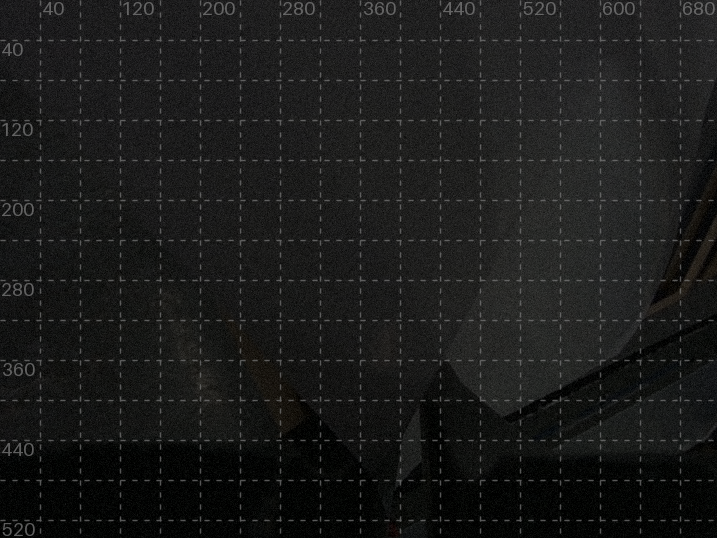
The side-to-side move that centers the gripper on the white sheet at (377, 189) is 1.3 cm to the left.
